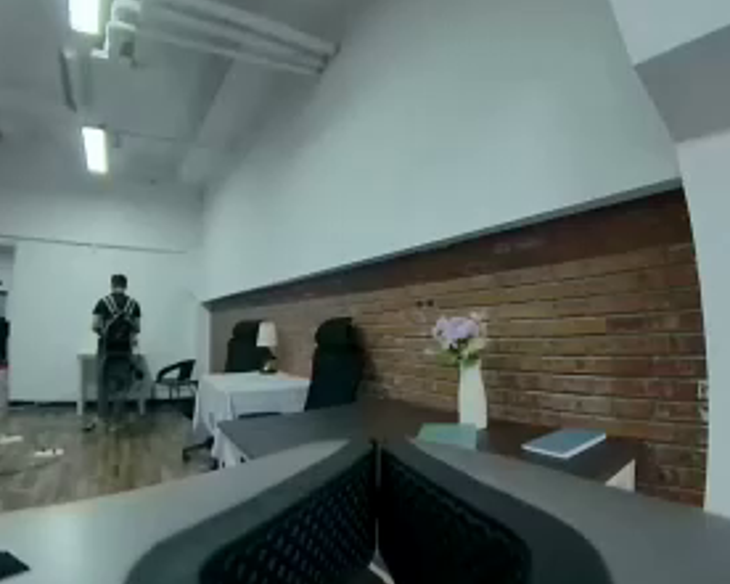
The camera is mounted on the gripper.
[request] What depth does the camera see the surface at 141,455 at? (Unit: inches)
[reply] about 118.0 in
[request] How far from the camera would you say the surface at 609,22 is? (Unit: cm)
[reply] about 81.8 cm
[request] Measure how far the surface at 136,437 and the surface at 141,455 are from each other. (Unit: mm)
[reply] about 607 mm
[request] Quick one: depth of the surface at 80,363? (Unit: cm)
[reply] about 404.4 cm
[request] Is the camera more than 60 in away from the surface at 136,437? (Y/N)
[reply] Y
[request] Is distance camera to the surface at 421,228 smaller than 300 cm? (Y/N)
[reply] Y
